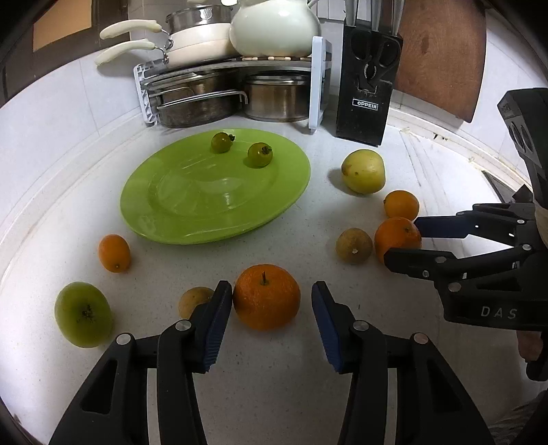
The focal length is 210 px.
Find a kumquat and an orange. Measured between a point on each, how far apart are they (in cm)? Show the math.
Kumquat: at (114, 252), depth ≈ 13.9 cm
Orange: at (266, 296), depth ≈ 10.6 cm
Difference in the image plane ≈ 12.9 cm
Depth difference = 13.9 − 10.6 = 3.3 cm
Total distance = √(difference in the image plane² + depth difference²) = √(12.9² + 3.3²) = 13.3 cm
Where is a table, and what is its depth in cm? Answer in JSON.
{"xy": [274, 394], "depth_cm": 9.9}
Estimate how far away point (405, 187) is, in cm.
23.3
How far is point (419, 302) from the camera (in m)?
0.132
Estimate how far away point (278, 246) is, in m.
0.173
